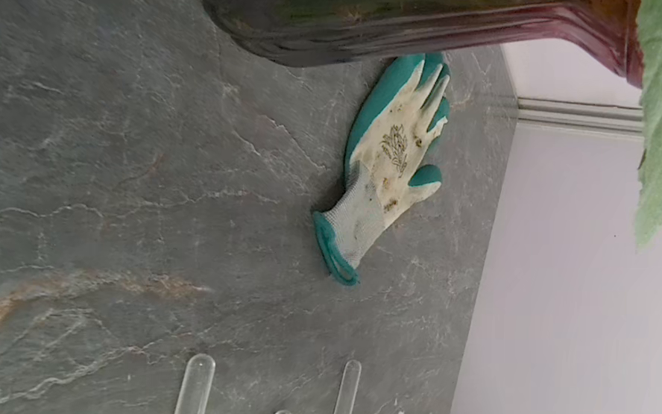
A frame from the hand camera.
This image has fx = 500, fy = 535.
The spot at (625, 124) sits 73 cm from the camera.
The spot at (366, 244) sits 42 cm from the camera.
The spot at (405, 283) sits 51 cm from the camera.
The spot at (547, 402) sits 67 cm from the camera.
The spot at (27, 386) sits 24 cm from the camera.
The spot at (35, 42) sits 23 cm from the camera.
The camera is separated from the spot at (154, 38) by 27 cm.
